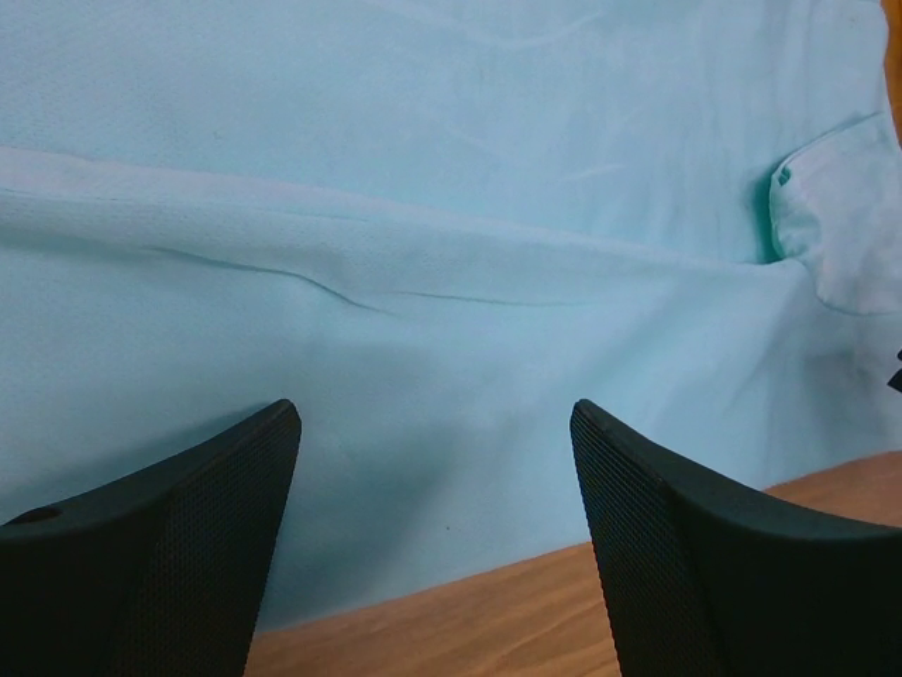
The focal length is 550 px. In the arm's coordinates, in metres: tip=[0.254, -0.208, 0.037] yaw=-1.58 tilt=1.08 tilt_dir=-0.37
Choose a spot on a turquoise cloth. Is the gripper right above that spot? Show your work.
Turquoise cloth: at (433, 222)
Where the gripper would land: (389, 412)
Offset right in the image ≈ 0.014 m
Offset up in the image ≈ 0.062 m
Image right, in the arm's axes = (cos(yaw), sin(yaw)) = (cos(-1.58), sin(-1.58)) = (-0.009, -1.000)
Image up, in the arm's axes = (-sin(yaw), cos(yaw)) = (1.000, -0.009)
Move = offset right × image right + offset up × image up = 0.014 × (-0.009, -1.000) + 0.062 × (1.000, -0.009) = (0.062, -0.015) m
New position = tip + move = (0.254, -0.208) + (0.062, -0.015) = (0.316, -0.223) m
Distance to move = √(0.062² + (-0.015)²) = 0.064 m
Lined up (within 0.02 m)? 0.064 ≥ 0.02, so no
